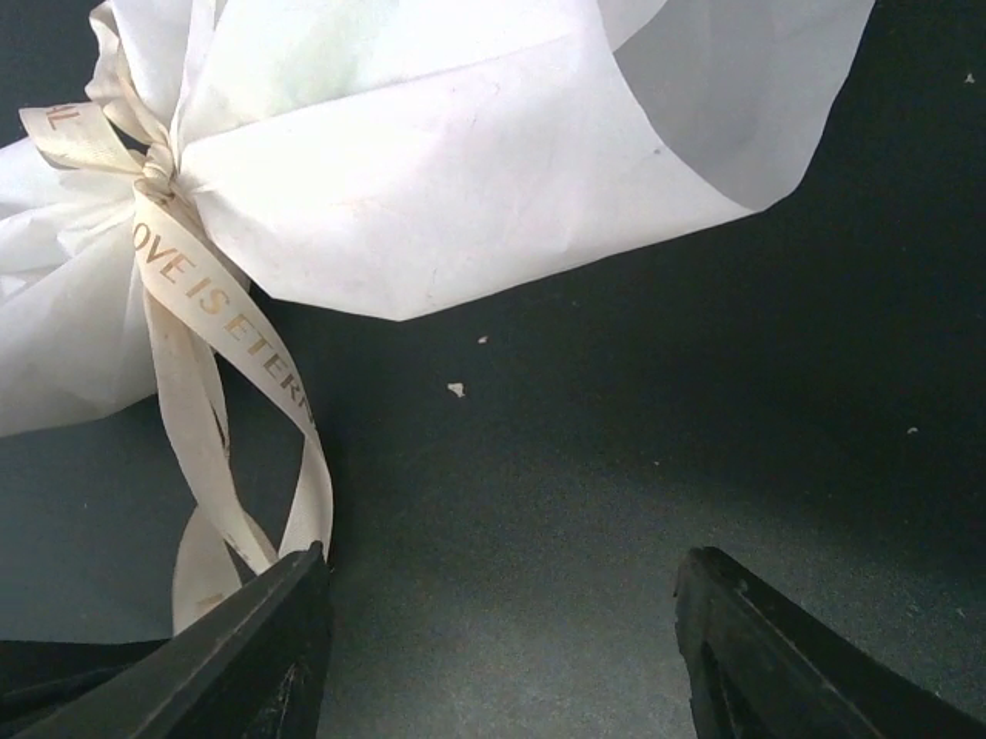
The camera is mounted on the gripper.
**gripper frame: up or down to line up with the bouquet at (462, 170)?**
up

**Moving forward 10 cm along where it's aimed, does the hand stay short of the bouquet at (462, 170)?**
no

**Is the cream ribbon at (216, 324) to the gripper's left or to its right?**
left

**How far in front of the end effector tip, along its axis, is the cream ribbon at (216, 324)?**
11.0 cm

